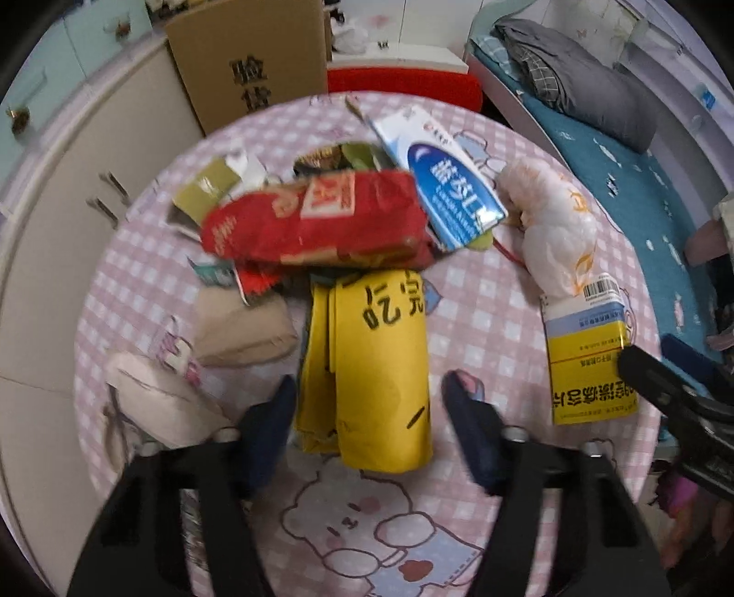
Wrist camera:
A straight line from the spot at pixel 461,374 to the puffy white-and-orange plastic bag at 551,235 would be 11 centimetres long.
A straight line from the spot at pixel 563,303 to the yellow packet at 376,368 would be 14 centimetres long.
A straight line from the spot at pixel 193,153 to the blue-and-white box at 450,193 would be 25 centimetres long.
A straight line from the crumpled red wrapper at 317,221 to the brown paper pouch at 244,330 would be 8 centimetres long.
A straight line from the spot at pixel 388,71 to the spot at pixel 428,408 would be 132 centimetres long.
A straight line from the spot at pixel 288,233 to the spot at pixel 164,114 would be 83 centimetres long.
